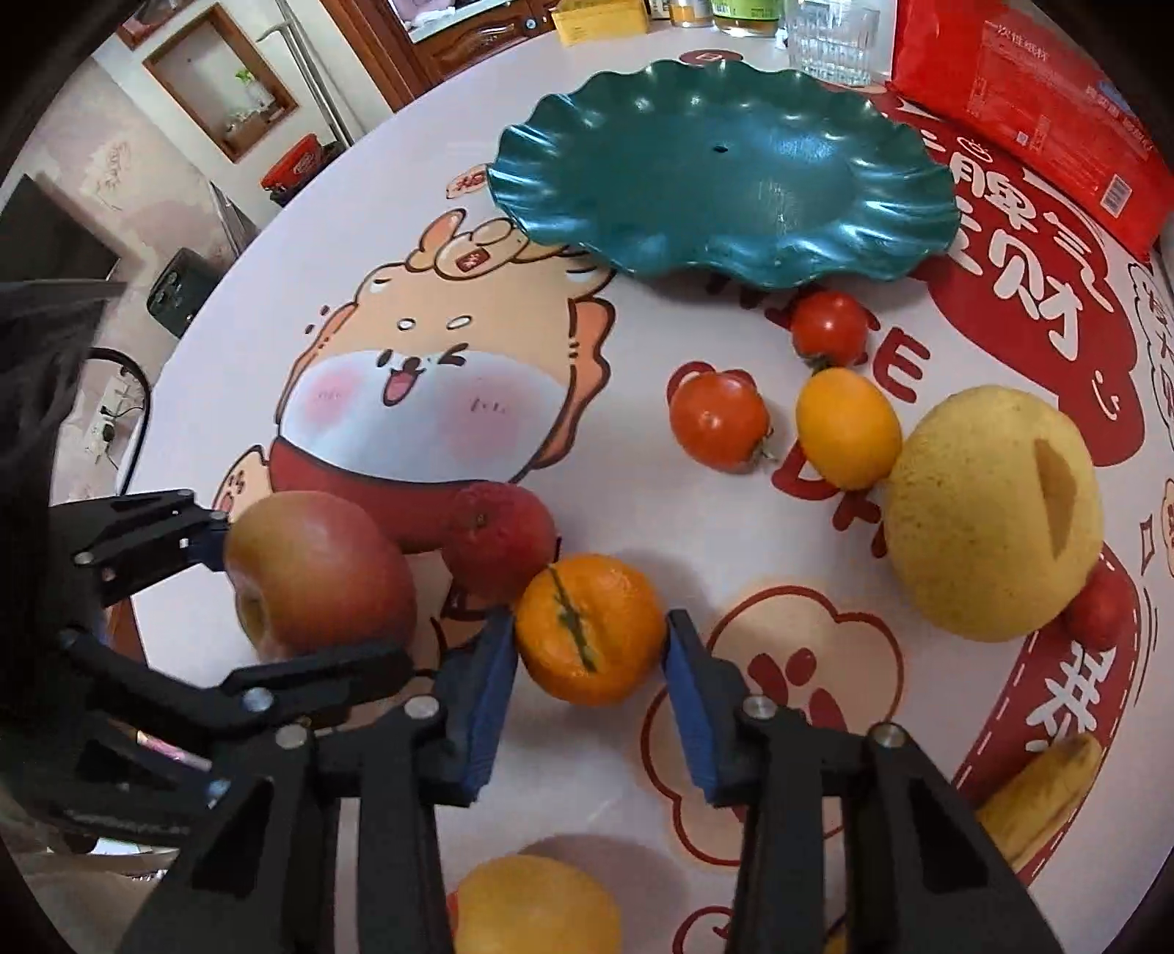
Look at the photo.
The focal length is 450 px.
distance from camera to the teal scalloped plate at pixel (772, 180) (centimeters)? Round it. Say it as you would aloud.
Sixteen centimetres.
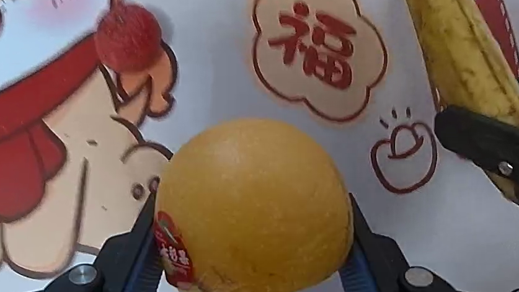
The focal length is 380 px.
distance from camera to the red fruit at pixel (128, 32) (centimeters)? Round it. Say it as you would aloud.
Seventeen centimetres.
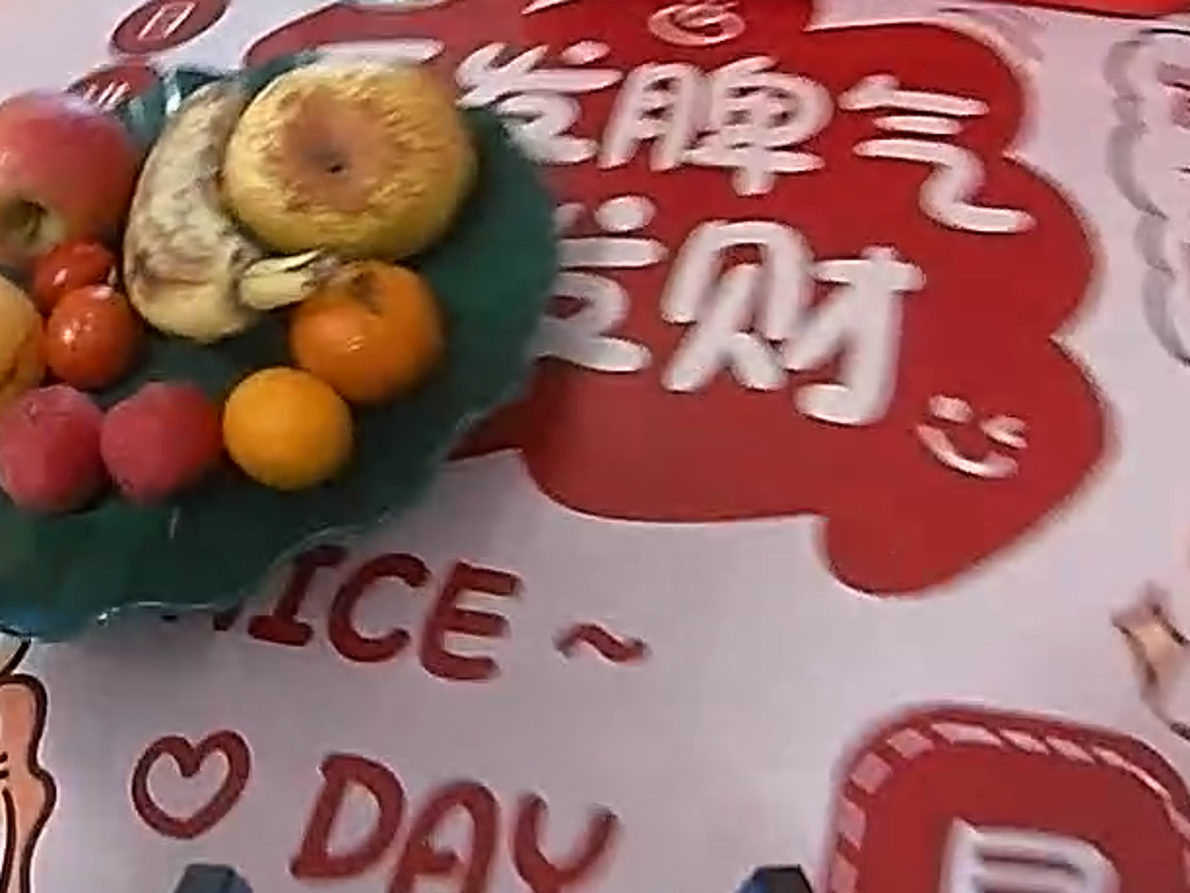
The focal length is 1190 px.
distance from camera to the cherry tomato at pixel (94, 338) (centimeters)? Round it. Say it as you would aloud.
Thirty-three centimetres.
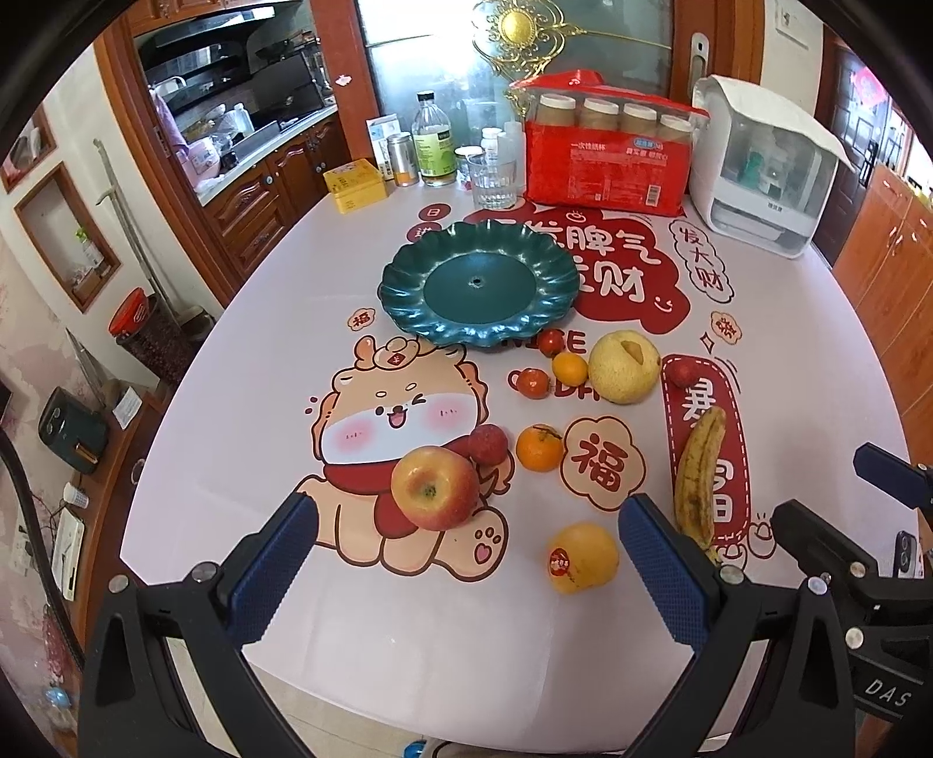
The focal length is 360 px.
distance from camera to the red apple at pixel (435, 485) (centimeters)? Round it. Say it as you would aloud.
Twenty-five centimetres.
